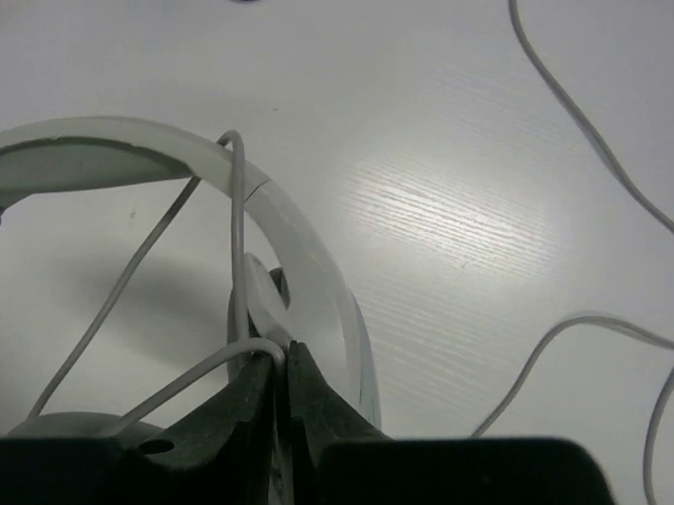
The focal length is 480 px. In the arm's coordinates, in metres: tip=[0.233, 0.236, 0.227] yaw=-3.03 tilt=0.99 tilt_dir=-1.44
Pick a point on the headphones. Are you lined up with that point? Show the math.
Headphones: at (303, 302)
Where the gripper would land if lowered vertically: (301, 352)
Error right in the image ≈ 0.006 m
Error up in the image ≈ 0.018 m
Image right, in the arm's axes = (cos(yaw), sin(yaw)) = (cos(-3.03), sin(-3.03)) = (-0.994, -0.111)
Image up, in the arm's axes = (-sin(yaw), cos(yaw)) = (0.111, -0.994)
Move = error right × image right + error up × image up = 0.006 × (-0.994, -0.111) + 0.018 × (0.111, -0.994) = (-0.004, -0.019) m
Target = tip + move = (0.233, 0.236) + (-0.004, -0.019) = (0.229, 0.217) m
Distance to move = √((-0.004)² + (-0.019)²) = 0.019 m
Lined up (within 0.02 m)? 0.019 < 0.02, so yes
